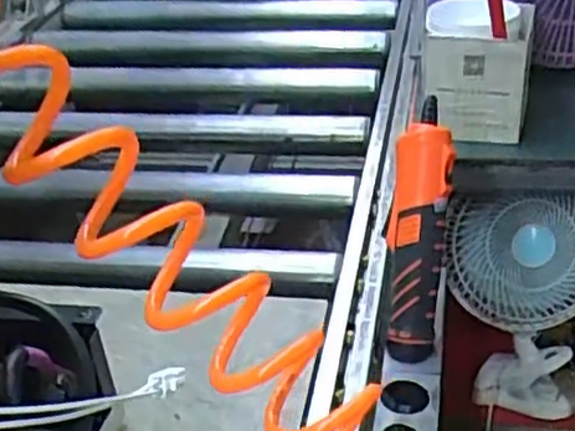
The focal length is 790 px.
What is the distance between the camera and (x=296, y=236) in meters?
0.93

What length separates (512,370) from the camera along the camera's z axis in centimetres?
104.2

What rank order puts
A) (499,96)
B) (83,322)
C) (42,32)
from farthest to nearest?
(42,32)
(499,96)
(83,322)

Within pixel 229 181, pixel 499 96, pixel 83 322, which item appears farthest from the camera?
pixel 229 181

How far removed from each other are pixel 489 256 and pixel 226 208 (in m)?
0.33

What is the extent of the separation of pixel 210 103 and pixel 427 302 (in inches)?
23.95

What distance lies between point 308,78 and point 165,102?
209 millimetres

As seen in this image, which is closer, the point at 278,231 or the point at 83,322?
the point at 83,322

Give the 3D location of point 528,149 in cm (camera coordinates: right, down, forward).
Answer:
(25.1, -6.7, 82.5)

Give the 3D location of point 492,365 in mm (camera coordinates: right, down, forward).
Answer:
(285, 209, 1071)

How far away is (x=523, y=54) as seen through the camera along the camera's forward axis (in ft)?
2.59

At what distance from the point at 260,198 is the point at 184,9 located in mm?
662

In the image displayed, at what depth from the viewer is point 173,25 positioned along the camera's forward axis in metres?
1.41

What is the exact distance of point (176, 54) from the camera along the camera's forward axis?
1.34 m

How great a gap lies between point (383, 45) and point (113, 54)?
432mm

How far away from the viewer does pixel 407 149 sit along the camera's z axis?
646mm

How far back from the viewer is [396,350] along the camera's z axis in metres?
0.66

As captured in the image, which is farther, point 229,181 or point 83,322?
point 229,181

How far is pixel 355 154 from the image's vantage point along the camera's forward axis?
102.7 cm

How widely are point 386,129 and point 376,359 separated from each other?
15.27 inches

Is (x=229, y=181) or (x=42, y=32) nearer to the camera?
(x=229, y=181)

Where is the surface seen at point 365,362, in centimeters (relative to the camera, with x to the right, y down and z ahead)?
(6.3, 11.8, 62.3)

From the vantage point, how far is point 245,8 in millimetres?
1415
